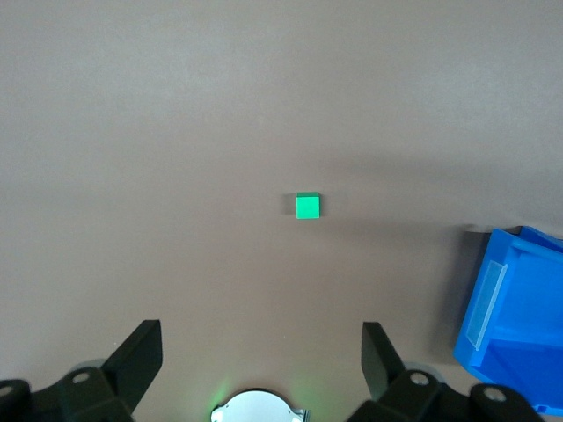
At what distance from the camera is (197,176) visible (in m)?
0.512

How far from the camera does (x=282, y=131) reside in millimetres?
490

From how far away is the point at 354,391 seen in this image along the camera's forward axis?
612mm

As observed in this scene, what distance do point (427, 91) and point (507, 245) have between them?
24.4cm

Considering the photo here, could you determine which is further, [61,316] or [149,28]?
[61,316]

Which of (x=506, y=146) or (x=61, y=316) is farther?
(x=61, y=316)

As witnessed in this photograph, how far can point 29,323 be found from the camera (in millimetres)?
596

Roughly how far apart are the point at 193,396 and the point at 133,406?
574 mm

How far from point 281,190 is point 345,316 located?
239 mm

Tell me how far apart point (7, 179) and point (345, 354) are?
0.616 meters

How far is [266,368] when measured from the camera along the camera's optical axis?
23.82 inches

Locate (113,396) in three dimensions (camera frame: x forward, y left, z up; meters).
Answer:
(0.089, 0.045, -0.048)

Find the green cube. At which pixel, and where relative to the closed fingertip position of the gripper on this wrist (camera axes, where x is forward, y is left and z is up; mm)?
(307,207), offset (343, -45, 74)

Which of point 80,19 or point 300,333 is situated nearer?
point 80,19

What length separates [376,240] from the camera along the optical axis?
532 millimetres

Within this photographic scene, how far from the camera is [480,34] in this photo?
0.451 metres

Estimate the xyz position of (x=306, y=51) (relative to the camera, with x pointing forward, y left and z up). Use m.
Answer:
(0.460, -0.031, 0.222)

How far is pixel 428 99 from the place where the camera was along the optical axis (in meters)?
0.474
